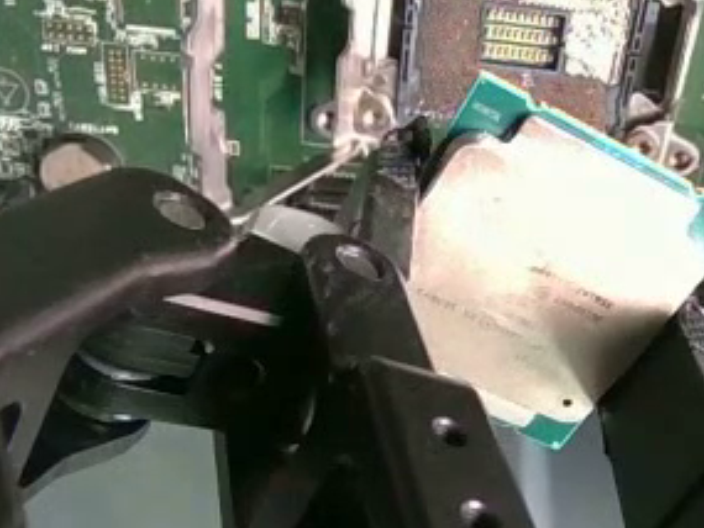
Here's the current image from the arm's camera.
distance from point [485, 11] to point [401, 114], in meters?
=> 0.034 m
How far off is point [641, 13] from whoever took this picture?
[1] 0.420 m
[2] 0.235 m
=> [2]
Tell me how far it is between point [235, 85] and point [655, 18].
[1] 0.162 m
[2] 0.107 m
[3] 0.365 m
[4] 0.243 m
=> [2]
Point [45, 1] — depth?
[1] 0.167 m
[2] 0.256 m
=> [2]
